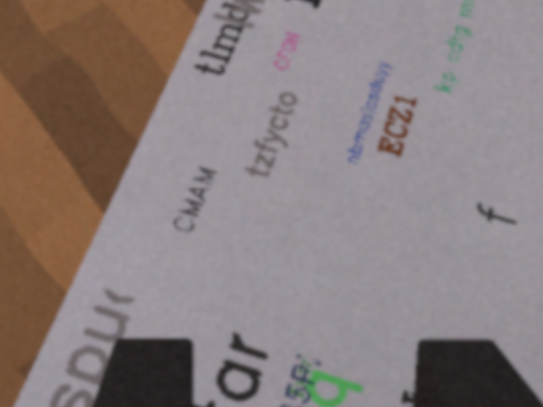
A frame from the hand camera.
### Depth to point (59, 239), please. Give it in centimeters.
I'd say 19.7 cm.

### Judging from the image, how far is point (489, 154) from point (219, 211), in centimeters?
It comes to 5.8 cm.

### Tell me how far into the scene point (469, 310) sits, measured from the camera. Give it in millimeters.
Roughly 196 mm from the viewpoint.

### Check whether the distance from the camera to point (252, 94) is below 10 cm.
no

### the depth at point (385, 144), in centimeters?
That's 21.4 cm.

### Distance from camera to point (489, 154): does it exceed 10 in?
no

